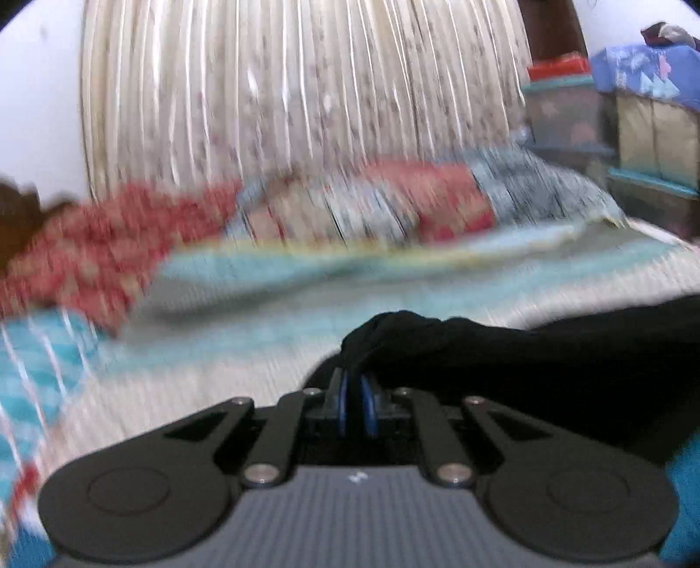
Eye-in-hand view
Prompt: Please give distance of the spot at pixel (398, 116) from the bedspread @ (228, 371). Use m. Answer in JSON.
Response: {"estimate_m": 1.212}

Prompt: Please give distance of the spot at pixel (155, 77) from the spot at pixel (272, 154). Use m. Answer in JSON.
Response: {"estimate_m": 0.629}

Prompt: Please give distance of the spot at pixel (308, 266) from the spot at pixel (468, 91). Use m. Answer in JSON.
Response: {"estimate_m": 1.200}

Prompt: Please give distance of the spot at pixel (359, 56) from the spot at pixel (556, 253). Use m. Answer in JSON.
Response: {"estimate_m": 1.065}

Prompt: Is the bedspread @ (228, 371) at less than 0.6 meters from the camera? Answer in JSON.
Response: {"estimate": true}

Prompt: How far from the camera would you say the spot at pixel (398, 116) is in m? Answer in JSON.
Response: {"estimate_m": 1.197}

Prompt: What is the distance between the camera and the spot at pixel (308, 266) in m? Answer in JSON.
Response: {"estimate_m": 0.648}

